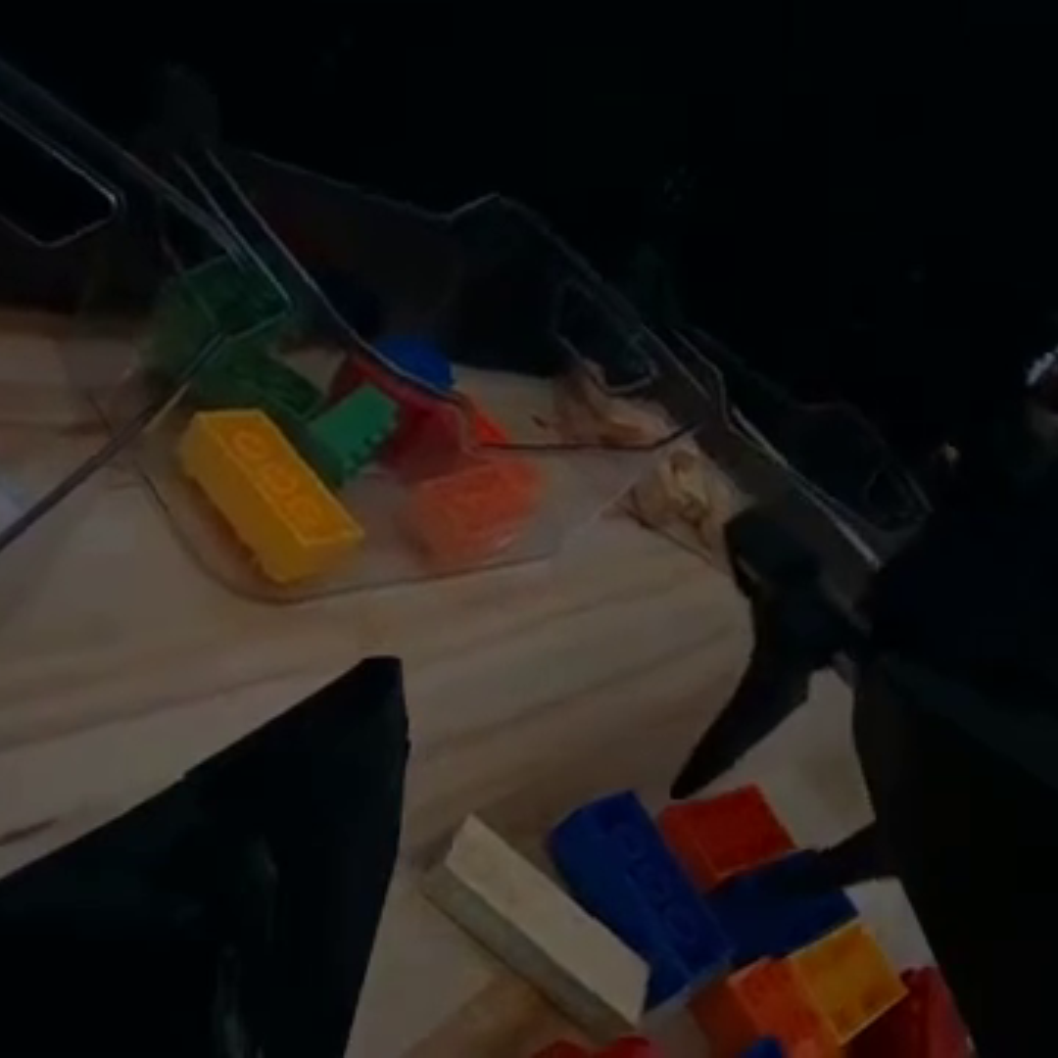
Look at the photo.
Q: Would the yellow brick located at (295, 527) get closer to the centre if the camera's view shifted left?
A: yes
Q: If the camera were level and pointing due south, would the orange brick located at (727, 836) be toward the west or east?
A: west
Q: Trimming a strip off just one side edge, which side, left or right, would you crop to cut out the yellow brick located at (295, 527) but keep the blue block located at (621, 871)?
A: left
